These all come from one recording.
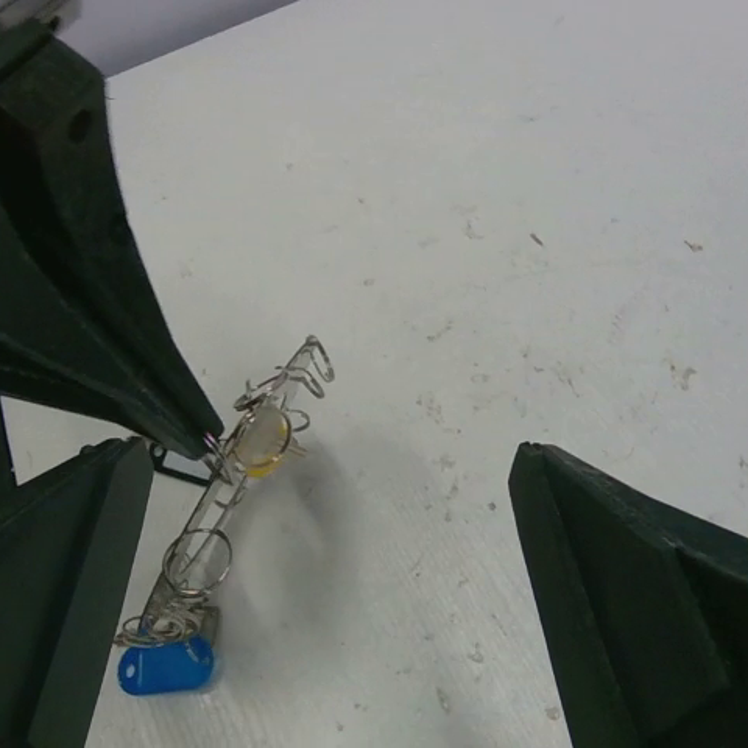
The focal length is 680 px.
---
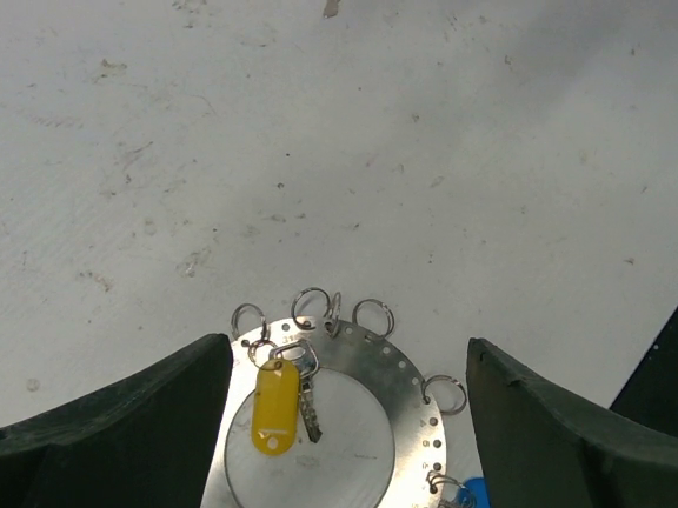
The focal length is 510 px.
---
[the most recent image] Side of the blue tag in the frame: right.
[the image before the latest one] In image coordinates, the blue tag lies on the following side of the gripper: left.
